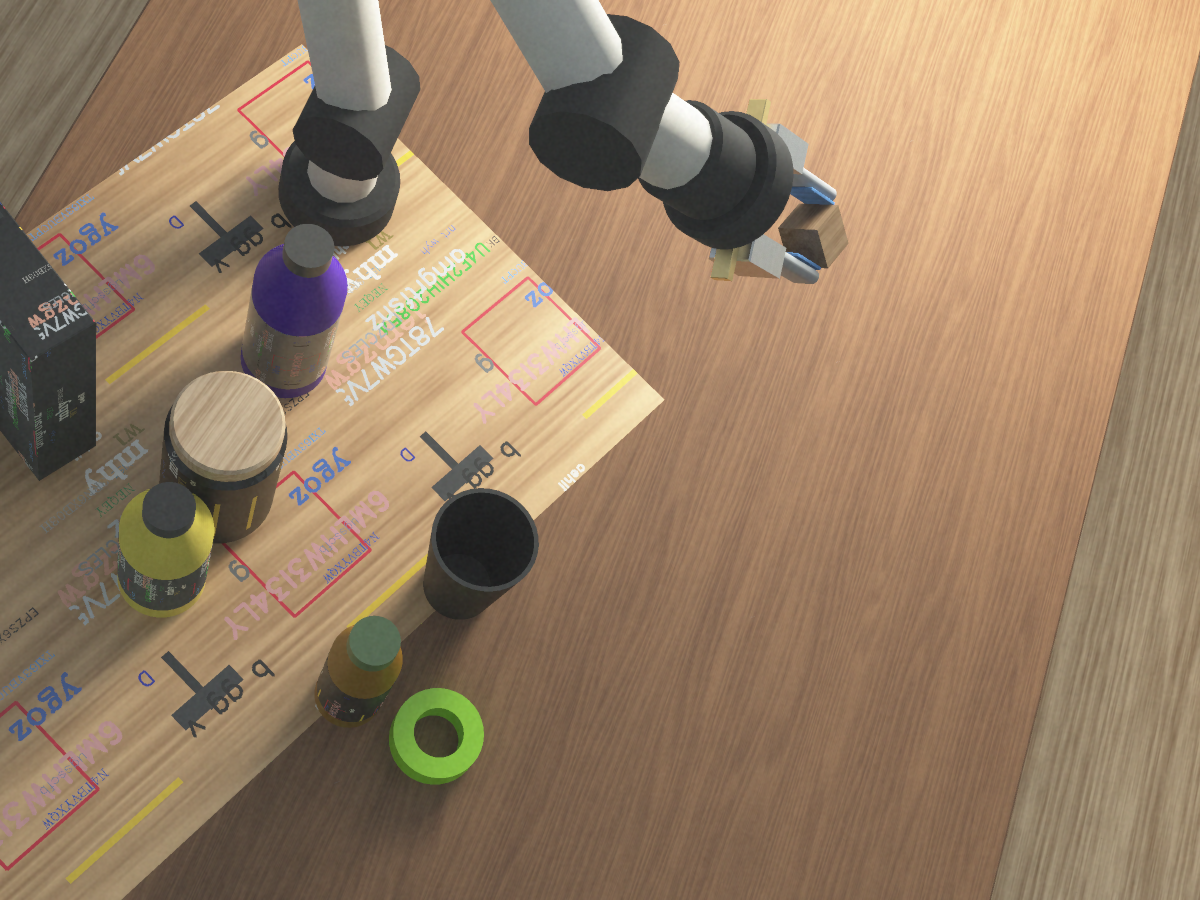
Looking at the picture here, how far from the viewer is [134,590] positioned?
3.622 ft

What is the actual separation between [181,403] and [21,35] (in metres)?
1.333

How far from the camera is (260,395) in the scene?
108.2 cm

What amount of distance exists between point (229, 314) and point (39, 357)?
0.808ft

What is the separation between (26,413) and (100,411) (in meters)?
0.111

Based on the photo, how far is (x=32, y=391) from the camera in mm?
1026

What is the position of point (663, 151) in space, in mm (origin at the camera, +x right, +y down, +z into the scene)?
(34, -161, 971)

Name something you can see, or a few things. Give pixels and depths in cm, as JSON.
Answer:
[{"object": "bottle", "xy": [359, 672], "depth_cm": 105.3}]

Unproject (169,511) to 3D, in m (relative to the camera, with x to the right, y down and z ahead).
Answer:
(-0.248, 0.035, 1.035)

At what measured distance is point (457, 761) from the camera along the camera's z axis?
1133mm

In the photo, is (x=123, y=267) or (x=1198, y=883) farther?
(x=1198, y=883)

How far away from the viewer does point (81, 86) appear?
2214mm

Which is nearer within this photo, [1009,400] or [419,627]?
[419,627]

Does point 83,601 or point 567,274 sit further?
point 567,274

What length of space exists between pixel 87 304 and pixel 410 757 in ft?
1.234

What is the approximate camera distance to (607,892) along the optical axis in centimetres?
114.4

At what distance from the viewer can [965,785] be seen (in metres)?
1.235

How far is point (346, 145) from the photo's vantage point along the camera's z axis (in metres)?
1.161
